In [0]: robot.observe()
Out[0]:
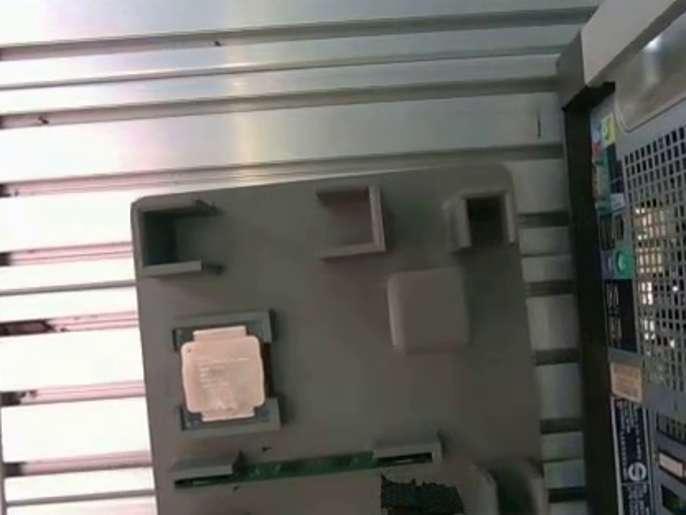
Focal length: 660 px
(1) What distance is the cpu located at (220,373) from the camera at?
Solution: 354mm.
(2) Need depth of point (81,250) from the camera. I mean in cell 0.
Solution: 383mm.
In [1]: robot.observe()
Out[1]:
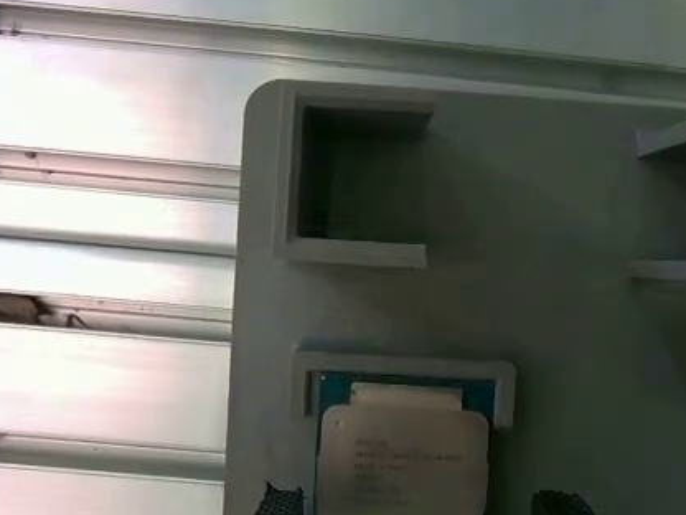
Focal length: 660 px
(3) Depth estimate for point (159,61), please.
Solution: 184mm.
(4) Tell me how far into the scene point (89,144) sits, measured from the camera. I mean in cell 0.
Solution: 384mm.
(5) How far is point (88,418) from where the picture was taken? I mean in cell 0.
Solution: 376mm.
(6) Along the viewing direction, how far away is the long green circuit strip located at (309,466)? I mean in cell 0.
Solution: 363mm.
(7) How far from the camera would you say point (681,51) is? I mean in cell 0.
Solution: 256mm.
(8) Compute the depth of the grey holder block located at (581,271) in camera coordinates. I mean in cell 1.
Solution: 176mm.
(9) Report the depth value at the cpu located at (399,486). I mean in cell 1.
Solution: 164mm.
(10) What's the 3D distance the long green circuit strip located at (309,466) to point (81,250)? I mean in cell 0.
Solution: 179mm.
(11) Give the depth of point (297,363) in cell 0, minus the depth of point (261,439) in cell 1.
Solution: 189mm.
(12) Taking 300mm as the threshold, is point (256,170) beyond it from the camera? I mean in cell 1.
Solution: No.
